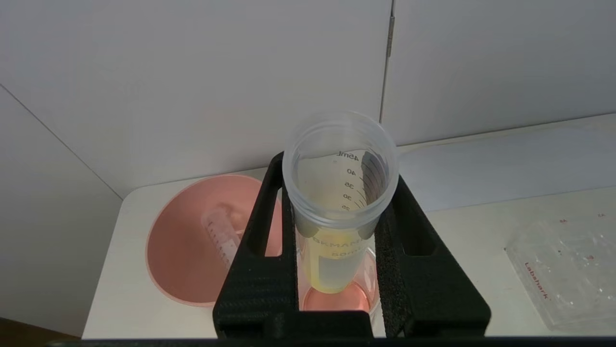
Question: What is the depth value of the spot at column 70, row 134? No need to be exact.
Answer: 37 cm

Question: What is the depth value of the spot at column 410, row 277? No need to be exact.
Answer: 7 cm

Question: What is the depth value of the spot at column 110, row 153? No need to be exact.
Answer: 40 cm

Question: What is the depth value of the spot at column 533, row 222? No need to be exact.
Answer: 37 cm

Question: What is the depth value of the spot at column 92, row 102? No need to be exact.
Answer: 34 cm

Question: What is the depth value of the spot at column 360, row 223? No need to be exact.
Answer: 9 cm

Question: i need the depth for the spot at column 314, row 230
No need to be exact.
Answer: 10 cm

